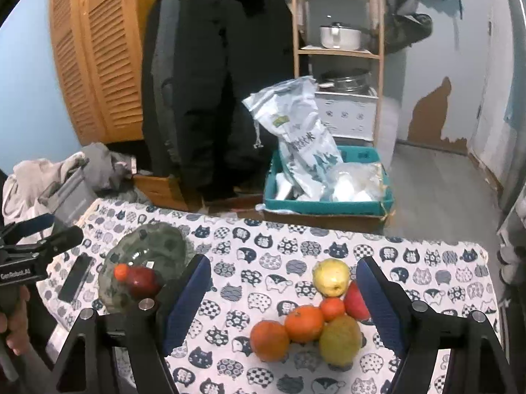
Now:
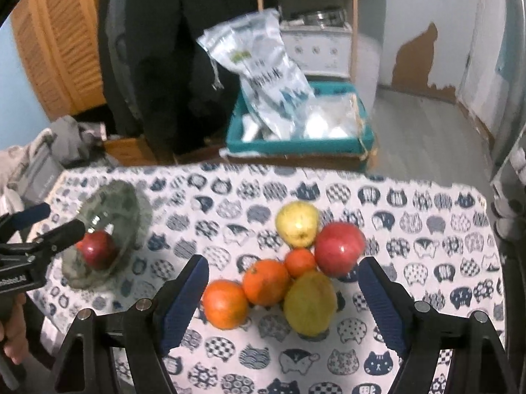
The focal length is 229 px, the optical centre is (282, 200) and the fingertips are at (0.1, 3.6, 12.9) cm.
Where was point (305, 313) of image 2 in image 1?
[337, 347]
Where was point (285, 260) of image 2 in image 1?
[320, 306]
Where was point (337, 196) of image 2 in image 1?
[362, 254]
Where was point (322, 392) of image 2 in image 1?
out of view
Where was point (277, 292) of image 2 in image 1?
[315, 332]
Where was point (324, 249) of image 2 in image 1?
[353, 299]
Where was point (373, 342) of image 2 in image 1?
[388, 372]
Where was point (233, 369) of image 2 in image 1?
out of view
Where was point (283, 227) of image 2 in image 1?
[321, 280]
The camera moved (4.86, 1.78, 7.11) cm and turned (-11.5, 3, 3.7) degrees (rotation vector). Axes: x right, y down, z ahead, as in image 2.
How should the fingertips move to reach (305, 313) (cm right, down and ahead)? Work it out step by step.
Match in image 1: (337, 347)
Lens distortion: too large to triangulate
Depth ≈ 22.7 cm
Right of the camera ≈ 2.5 cm
Down from the camera ≈ 12.3 cm
From the fingertips = (right, down, depth) − fingertips = (2.5, 12.3, 22.7) − (0.1, 3.6, 12.9) = (2.4, 8.7, 9.8) cm
Between the fingers? no
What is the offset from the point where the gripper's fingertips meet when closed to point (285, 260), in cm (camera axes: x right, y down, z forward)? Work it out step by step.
Match in image 1: (320, 306)
Lens distortion: too large to triangulate
Depth ≈ 29.8 cm
Right of the camera ≈ 0.4 cm
Down from the camera ≈ 8.0 cm
From the fingertips = (right, down, depth) − fingertips = (0.4, 8.0, 29.8) − (0.1, 3.6, 12.9) = (0.3, 4.4, 16.9) cm
Between the fingers? no
